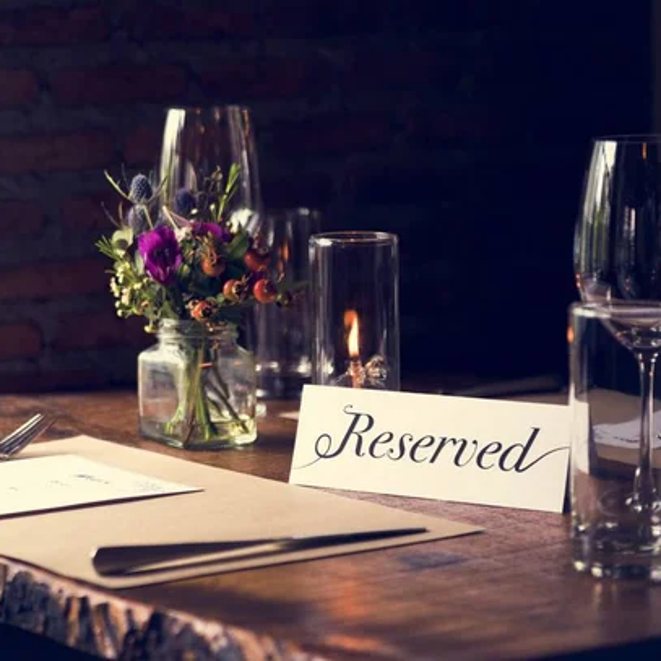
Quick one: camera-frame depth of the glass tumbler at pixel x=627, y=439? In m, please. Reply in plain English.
About 1.24 metres.

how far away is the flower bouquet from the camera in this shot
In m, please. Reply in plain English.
1.54 metres from the camera.

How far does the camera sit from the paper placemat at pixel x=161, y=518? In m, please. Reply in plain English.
I'd say 1.35 metres.

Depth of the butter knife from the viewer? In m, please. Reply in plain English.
The butter knife sits about 1.27 metres away.

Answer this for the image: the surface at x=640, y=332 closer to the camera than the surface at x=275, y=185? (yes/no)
Yes

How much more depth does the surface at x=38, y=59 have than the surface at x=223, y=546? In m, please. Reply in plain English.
The surface at x=38, y=59 is 0.63 metres farther back.

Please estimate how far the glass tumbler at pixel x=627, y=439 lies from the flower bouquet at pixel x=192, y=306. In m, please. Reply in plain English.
About 0.38 metres.

